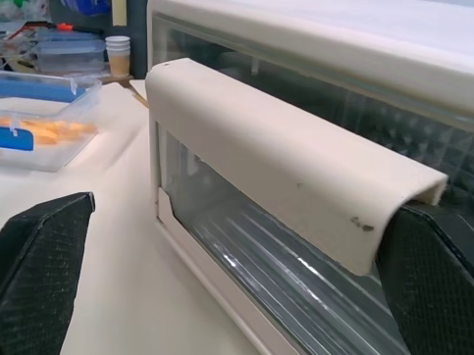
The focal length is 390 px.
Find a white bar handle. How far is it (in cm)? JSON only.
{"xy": [274, 158], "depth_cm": 11.2}
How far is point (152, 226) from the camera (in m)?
0.339
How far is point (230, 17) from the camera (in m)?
0.178
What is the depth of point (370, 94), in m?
0.134
